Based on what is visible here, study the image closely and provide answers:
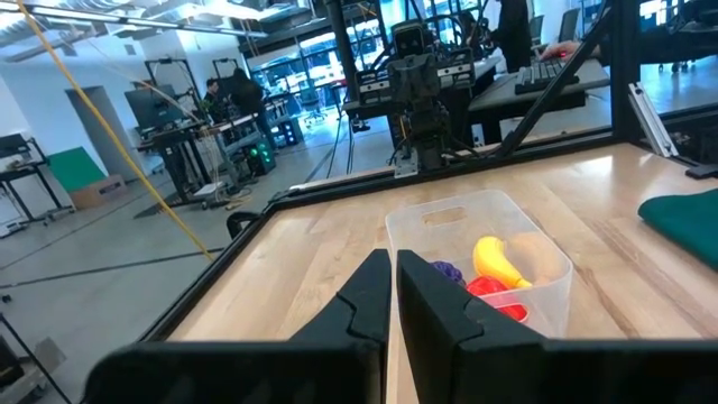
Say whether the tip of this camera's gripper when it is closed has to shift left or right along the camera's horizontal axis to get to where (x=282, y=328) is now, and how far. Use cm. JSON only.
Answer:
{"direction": "left", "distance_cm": 10.0}

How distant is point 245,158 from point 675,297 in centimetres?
424.0

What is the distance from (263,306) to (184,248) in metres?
2.866

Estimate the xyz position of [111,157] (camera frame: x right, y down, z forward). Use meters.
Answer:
(-3.601, -0.688, 5.179)

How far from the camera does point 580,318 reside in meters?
0.313

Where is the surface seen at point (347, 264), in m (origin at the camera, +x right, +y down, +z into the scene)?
(-0.021, 0.082, 0.508)

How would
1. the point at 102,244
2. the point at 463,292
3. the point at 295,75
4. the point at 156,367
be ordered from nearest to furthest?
the point at 156,367 < the point at 463,292 < the point at 102,244 < the point at 295,75

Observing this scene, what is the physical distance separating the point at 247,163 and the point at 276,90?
1.158m

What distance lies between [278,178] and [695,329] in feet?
11.970

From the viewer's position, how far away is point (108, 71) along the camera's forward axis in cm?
448.7

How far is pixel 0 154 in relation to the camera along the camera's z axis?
4277 mm

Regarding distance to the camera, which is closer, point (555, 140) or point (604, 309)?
point (604, 309)

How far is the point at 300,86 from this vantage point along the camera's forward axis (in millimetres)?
4722

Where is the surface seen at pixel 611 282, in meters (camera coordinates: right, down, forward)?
(0.239, 0.073, 0.344)

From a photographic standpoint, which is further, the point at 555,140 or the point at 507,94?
the point at 507,94

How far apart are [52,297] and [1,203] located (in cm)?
275.6

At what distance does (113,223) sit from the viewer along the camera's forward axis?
4.291m

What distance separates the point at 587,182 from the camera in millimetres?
549

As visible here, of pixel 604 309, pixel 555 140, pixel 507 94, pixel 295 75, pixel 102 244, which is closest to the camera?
pixel 604 309

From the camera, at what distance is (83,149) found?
4906 mm

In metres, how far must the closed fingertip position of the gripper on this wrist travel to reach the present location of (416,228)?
0.389

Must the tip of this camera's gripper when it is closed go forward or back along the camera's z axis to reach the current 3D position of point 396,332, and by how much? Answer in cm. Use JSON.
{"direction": "forward", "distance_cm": 24.7}

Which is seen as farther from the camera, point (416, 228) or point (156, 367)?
point (416, 228)

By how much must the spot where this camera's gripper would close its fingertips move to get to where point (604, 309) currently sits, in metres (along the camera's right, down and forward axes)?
(0.202, 0.072, 0.206)

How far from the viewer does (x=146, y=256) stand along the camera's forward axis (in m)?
3.036

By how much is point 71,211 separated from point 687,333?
6720 millimetres

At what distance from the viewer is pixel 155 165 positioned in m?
4.816
